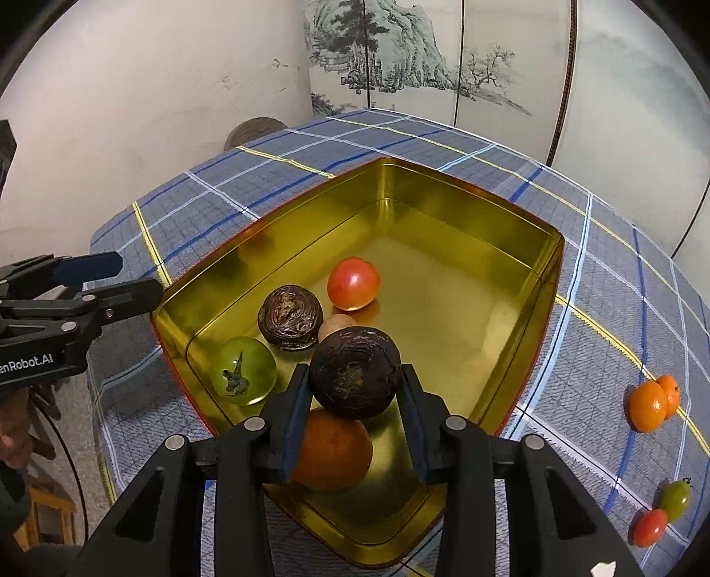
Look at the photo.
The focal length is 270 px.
What's the camera depth reading for the spot at pixel 142,266?
Answer: 22.6 centimetres.
How much further from the camera does the spot at pixel 183,122 appear to be than the spot at pixel 458,124?
Answer: 14.5 centimetres.
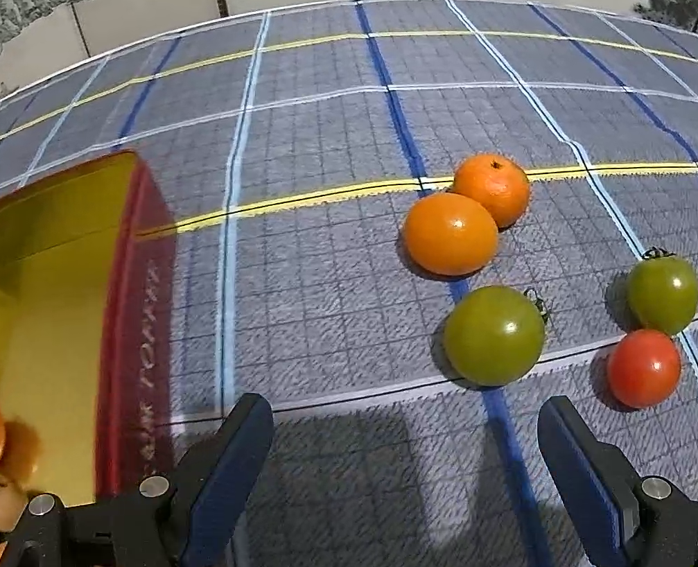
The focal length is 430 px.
What's the camera depth reading for the spot at pixel 691,3?
Answer: 51.3 centimetres.
How much further from the camera does the spot at pixel 278,76 appear to be than the spot at pixel 626,536?
Answer: 25.2 centimetres.
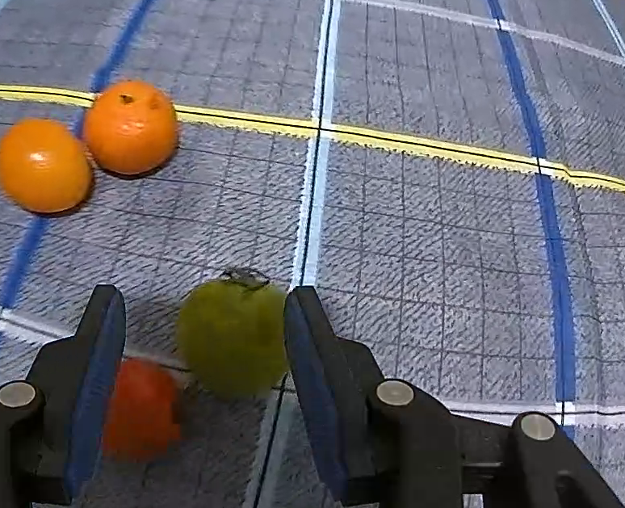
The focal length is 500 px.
What's the camera depth reading for the spot at pixel 263,444?
Answer: 14.8 centimetres.
How much further from the camera does the spot at pixel 282,138 appear to be than the spot at pixel 341,297?
Answer: 2.9 centimetres.
